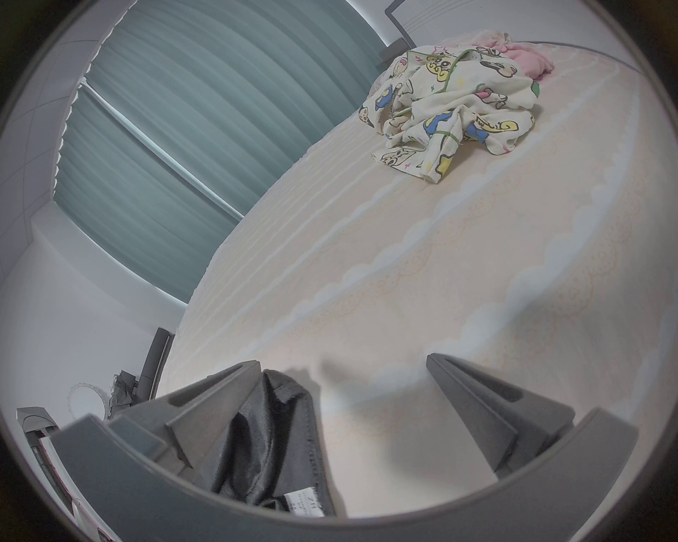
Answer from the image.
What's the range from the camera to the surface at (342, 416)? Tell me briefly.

Close to 8.8 cm.

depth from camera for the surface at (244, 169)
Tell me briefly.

Maybe 122.9 cm.

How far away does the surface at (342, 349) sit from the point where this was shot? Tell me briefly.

About 11.5 cm.

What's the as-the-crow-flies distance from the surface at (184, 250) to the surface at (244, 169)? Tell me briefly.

They're about 108.0 cm apart.

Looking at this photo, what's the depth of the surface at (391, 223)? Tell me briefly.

It's 14.8 cm away.

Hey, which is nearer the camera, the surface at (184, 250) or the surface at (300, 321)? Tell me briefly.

The closer one is the surface at (300, 321).

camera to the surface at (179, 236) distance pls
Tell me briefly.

The camera is 143.8 cm from the surface at (179, 236).

